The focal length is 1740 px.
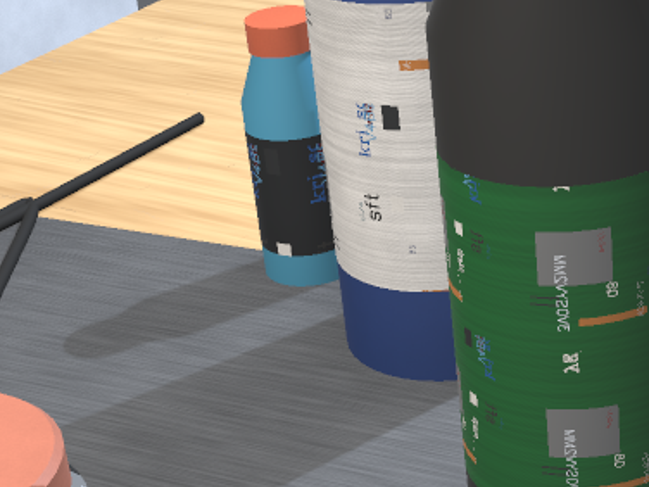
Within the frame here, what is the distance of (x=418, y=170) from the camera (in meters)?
0.65

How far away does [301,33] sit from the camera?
0.73 m

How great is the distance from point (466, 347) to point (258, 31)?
25.5cm

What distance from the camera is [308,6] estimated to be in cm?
65.3

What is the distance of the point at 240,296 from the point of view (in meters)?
0.77

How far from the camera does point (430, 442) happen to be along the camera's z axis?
25.39 inches

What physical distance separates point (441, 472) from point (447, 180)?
161mm

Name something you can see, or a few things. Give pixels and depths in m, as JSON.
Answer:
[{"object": "bottle", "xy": [287, 149], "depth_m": 0.747}]

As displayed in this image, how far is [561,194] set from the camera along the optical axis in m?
0.48

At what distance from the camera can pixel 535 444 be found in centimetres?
51.4

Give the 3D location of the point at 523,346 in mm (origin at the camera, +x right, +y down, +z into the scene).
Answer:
(58, 30, 501)

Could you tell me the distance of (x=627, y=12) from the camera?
0.46 meters

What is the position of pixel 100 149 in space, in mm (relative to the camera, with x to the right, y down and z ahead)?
(-122, -51, 955)
